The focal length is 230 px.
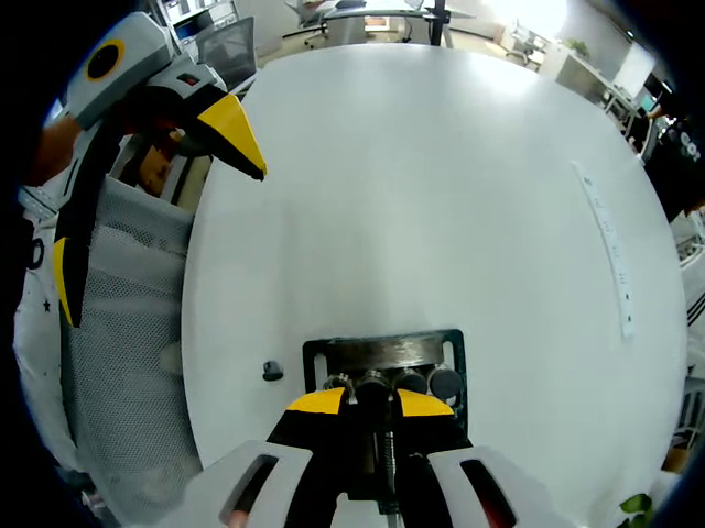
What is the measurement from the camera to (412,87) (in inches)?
11.10

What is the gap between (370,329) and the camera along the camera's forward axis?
0.636 feet

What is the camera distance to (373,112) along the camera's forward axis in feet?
0.864

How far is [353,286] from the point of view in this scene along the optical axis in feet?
0.669

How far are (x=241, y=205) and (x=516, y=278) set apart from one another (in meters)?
0.307

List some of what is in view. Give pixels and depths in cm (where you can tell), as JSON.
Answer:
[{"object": "round white table", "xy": [441, 165], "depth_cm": 23.4}, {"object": "clear glass vials", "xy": [410, 381]}]

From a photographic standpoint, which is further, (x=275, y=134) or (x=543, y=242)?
(x=275, y=134)

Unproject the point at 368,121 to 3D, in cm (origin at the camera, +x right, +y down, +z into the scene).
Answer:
(0.5, -21.1, 25.8)

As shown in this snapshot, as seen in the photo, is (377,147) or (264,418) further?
(377,147)

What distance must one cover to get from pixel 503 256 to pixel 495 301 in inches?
1.91

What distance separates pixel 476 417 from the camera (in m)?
0.168

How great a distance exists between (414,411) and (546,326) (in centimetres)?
19.7

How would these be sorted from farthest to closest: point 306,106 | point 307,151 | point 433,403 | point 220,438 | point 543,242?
point 306,106 > point 307,151 > point 543,242 > point 220,438 > point 433,403

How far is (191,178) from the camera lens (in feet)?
3.743

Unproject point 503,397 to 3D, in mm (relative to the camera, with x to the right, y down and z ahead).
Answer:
(131, 110, 170)

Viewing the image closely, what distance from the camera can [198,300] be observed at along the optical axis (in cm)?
20.9

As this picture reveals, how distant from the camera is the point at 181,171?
1.075 meters

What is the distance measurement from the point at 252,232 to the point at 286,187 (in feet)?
0.206
